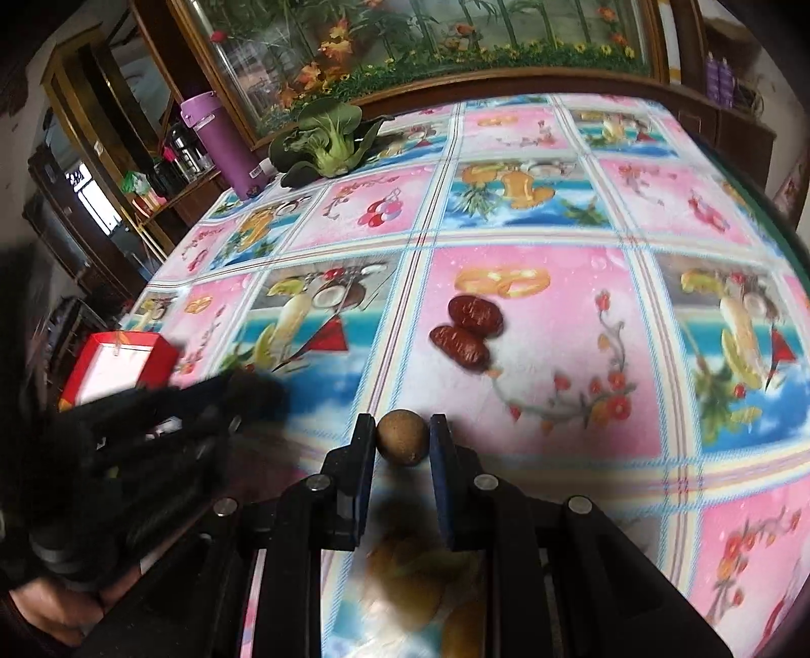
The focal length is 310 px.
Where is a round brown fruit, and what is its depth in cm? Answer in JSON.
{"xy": [403, 439], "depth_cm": 10.5}
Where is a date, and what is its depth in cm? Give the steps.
Location: (462, 345)
Endpoints: (452, 358), (471, 333)
Span in the image = √((471 - 452)² + (358 - 333)²) = 31 px
True span ≈ 1.4 cm
Distance from the camera = focal length × true span / span in the image = 310 × 1.4 / 31 = 14.0 cm
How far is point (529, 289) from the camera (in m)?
0.151
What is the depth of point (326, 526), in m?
0.064
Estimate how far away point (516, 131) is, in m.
0.279
